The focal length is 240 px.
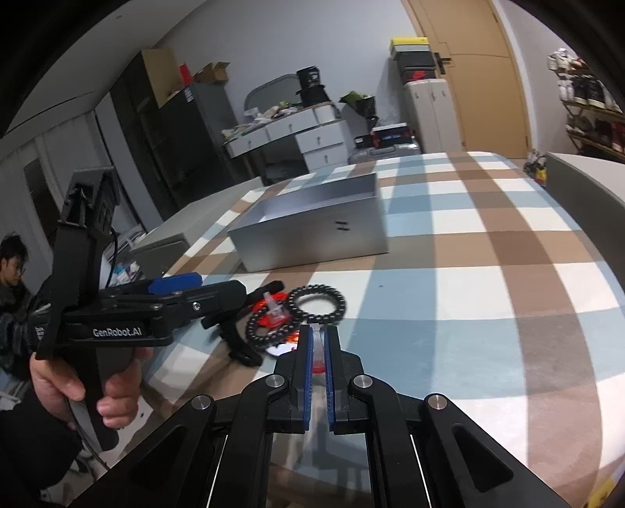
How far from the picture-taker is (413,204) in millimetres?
325

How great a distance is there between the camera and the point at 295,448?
0.379 feet

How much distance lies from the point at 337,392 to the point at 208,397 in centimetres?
4.4

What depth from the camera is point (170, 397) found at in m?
0.168

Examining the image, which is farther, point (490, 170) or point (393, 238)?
point (490, 170)

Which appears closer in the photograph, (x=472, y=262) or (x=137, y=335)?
(x=137, y=335)

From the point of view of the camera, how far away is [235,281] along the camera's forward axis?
6.05 inches

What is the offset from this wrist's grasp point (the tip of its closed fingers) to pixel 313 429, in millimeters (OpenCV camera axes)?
(-4, 60, -5)

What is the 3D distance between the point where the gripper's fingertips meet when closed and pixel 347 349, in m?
0.049

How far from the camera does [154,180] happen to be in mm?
2148

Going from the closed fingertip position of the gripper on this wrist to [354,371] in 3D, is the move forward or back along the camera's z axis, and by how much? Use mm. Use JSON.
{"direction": "back", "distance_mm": 43}

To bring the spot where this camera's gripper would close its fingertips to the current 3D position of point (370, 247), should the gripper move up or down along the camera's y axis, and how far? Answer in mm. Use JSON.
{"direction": "up", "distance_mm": 62}

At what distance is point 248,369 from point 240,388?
0.062ft

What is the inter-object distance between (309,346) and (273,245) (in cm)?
19.0

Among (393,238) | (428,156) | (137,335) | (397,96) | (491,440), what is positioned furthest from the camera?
(397,96)

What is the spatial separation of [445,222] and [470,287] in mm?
119

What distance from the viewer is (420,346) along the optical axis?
0.149 m

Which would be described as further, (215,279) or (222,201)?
(222,201)

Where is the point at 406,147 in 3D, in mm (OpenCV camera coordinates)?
(525, -743, 1241)

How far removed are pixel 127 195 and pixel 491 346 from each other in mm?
3587

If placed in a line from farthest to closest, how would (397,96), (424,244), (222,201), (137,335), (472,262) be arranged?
(397,96) > (222,201) > (424,244) > (472,262) > (137,335)

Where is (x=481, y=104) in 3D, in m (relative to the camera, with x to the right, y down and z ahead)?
(1.419, -1.456, 1.347)

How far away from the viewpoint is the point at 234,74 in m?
1.665

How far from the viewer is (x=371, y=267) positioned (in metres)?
0.239

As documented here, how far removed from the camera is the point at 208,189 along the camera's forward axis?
203.4cm

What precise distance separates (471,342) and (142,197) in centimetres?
331.8

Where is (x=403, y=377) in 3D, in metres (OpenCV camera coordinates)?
(0.054, 0.067, 0.135)
